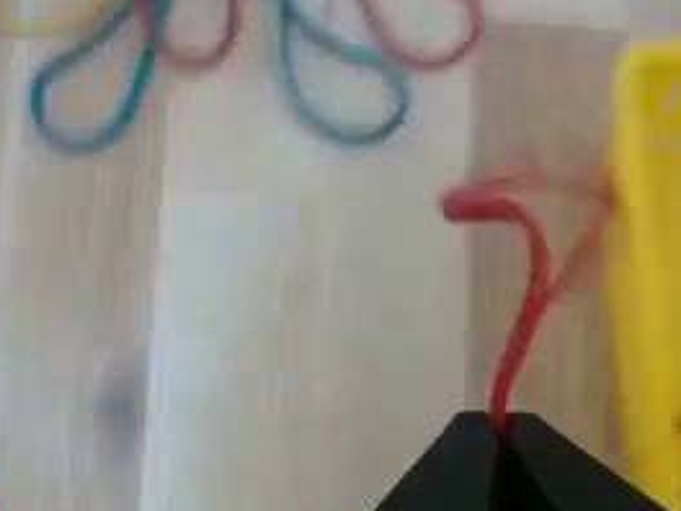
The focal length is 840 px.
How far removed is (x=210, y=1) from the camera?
0.253 m

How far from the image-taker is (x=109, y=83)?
248 millimetres

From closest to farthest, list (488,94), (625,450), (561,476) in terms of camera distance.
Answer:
1. (561,476)
2. (625,450)
3. (488,94)

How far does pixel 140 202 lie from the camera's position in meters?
0.241

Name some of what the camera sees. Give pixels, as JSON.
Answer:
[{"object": "red band", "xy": [532, 303]}]

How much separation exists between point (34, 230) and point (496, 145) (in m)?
0.132

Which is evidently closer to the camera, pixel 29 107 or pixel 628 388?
pixel 628 388

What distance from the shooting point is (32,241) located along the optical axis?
0.786 feet

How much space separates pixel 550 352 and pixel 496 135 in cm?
6.5

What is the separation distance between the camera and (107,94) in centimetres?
24.8

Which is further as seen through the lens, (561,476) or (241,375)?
(241,375)

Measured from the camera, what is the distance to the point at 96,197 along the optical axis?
242 millimetres

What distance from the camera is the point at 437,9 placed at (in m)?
0.252

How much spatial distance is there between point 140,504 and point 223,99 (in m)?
0.115

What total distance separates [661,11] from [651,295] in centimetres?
11.5

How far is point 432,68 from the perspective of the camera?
0.248 m

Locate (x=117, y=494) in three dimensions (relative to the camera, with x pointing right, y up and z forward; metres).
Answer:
(-0.059, -0.064, 0.226)

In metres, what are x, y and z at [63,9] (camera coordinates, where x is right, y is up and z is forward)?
(-0.078, 0.070, 0.253)
